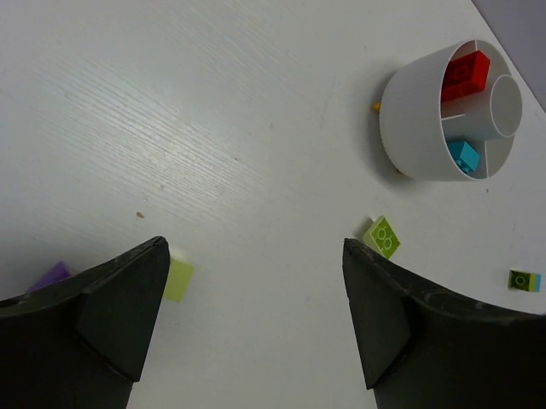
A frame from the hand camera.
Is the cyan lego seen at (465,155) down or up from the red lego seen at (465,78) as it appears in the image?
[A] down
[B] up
[A]

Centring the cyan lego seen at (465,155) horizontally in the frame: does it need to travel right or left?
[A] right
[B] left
[B]

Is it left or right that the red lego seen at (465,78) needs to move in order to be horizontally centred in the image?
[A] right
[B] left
[B]

